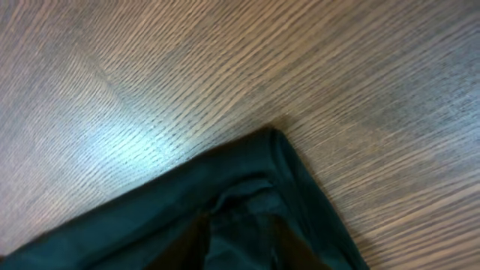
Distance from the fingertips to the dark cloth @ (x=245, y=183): 67 mm.
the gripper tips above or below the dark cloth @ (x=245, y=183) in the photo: Below.
